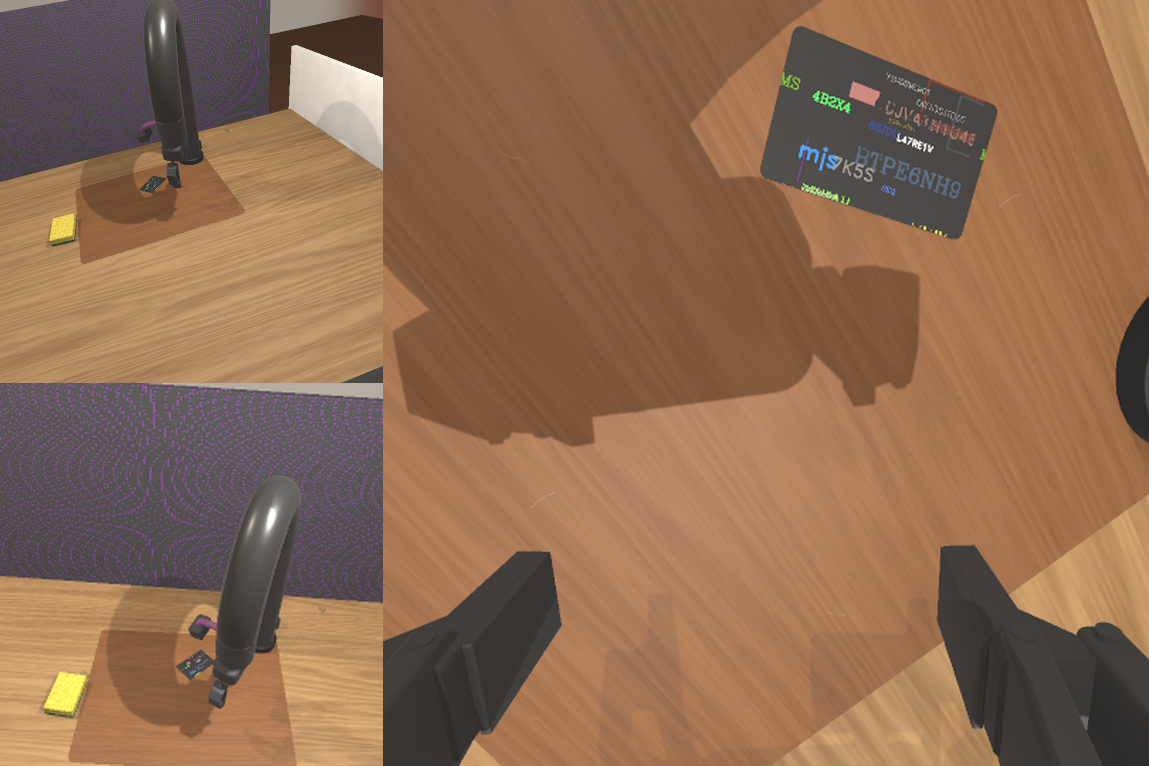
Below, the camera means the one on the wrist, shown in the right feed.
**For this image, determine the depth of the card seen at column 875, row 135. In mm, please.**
205 mm

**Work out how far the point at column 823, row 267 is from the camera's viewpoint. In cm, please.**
21 cm

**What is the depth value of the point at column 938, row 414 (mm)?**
232 mm

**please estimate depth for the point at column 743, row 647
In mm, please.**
240 mm

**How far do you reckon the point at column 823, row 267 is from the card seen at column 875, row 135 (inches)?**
2 in

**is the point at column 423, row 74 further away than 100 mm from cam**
yes

